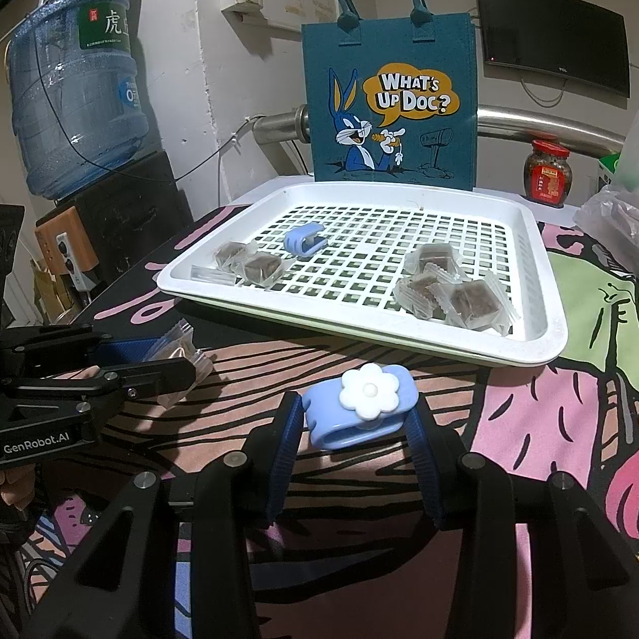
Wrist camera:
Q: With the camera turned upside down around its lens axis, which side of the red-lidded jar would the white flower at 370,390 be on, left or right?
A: right
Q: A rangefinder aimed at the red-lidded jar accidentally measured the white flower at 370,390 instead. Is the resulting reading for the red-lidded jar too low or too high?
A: too low
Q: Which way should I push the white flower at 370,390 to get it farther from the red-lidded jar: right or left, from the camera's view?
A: left
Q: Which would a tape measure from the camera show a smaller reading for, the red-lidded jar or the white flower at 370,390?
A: the white flower
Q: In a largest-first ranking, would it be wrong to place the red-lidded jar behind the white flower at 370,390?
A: yes
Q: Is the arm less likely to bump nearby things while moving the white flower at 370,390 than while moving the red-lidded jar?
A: yes
